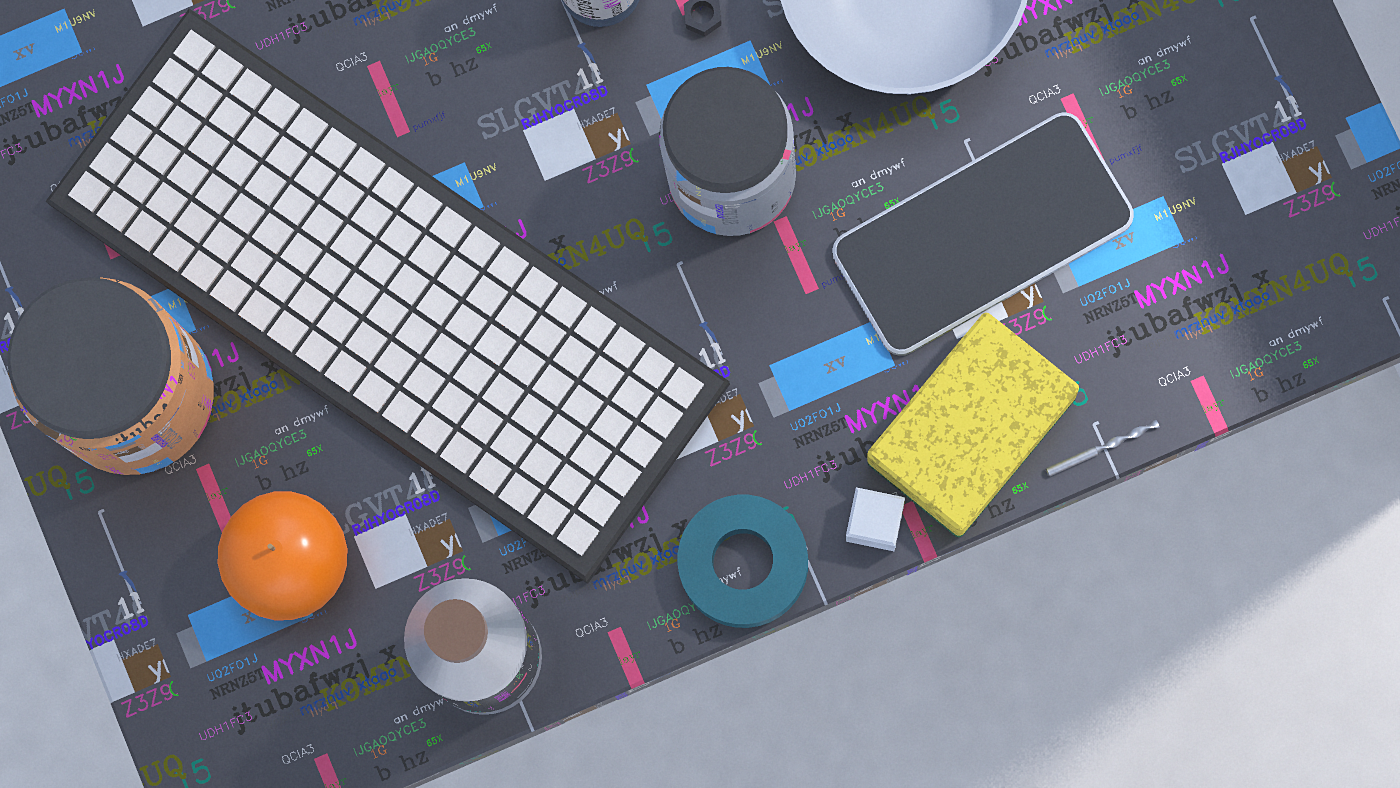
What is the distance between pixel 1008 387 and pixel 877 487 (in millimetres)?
89

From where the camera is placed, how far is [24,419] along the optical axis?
191.6 centimetres

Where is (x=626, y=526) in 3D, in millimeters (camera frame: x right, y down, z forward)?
(-39, 70, 1883)

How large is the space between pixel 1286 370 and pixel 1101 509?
70.1 cm

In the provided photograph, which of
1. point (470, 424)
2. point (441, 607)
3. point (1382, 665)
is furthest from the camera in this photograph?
point (1382, 665)

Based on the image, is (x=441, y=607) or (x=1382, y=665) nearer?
(x=441, y=607)

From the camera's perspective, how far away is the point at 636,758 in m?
2.57

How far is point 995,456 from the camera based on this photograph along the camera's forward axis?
185.7 cm

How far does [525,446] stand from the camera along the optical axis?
6.183ft

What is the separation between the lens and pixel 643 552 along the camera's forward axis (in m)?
1.89

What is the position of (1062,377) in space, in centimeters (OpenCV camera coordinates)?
(18.9, -0.9, 186.2)

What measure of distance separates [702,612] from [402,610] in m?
0.16

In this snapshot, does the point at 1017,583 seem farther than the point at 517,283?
Yes

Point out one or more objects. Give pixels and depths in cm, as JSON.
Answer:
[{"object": "bottle", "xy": [473, 646], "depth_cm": 174.0}, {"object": "keyboard", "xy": [389, 295], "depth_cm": 190.4}]

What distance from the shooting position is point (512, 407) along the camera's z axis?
1890 mm

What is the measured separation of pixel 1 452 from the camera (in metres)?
2.63

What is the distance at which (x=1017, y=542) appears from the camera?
2584mm

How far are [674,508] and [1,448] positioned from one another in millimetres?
888
